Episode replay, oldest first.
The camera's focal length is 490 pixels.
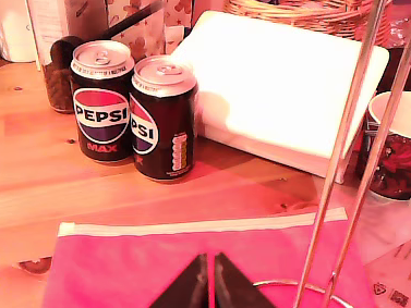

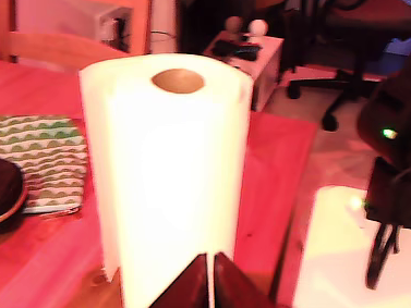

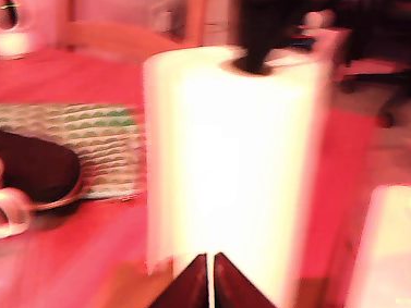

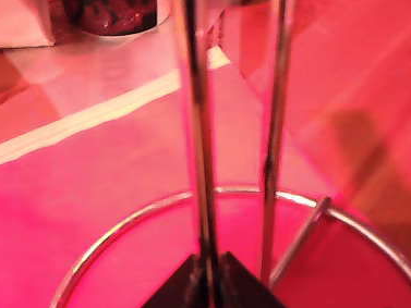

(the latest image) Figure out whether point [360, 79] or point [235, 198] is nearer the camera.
Point [235, 198]
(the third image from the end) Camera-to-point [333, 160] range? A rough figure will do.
Around 87 inches
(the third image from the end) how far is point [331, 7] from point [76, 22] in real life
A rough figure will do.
Around 61 inches
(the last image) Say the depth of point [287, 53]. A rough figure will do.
Around 11 inches
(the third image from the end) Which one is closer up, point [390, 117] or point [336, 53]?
Point [390, 117]
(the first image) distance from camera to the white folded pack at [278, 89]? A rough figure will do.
Around 20 inches
